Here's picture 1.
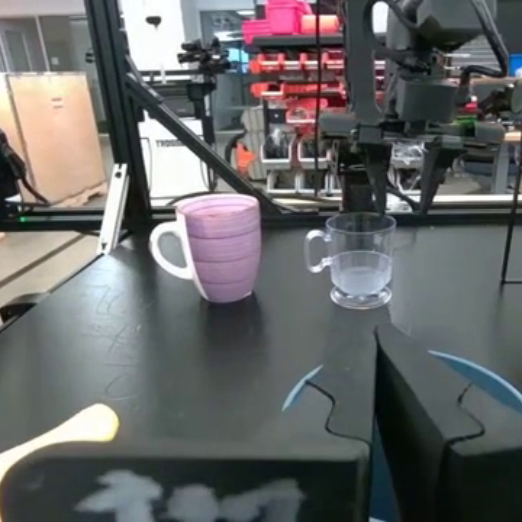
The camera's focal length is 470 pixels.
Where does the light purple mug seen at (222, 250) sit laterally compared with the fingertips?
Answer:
left: 11.8 centimeters
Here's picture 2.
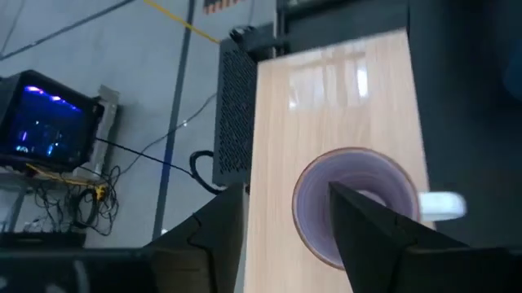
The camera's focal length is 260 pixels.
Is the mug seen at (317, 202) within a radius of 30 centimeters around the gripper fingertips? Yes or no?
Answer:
yes
